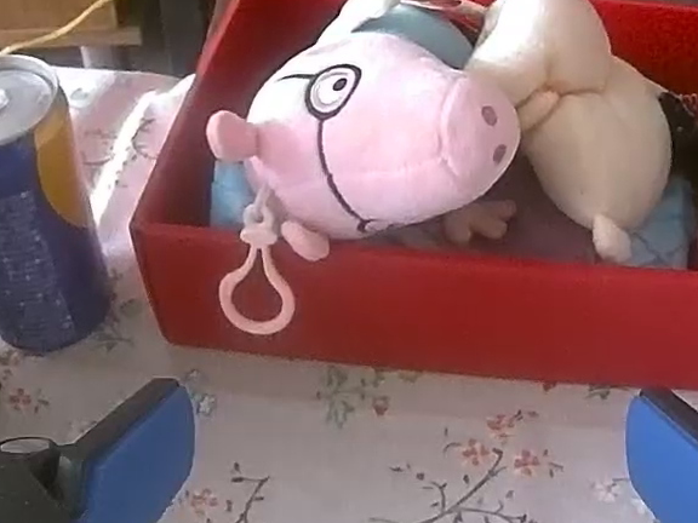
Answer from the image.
- Would pushing the pink pig plush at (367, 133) to the right, as seen from the camera, move it toward the cream-white fleecy plush toy?
[A] no
[B] yes
- B
- If this photo were mirrored horizontally, would the pink pig plush appear to the left or right of the cream-white fleecy plush toy?
[A] right
[B] left
- A
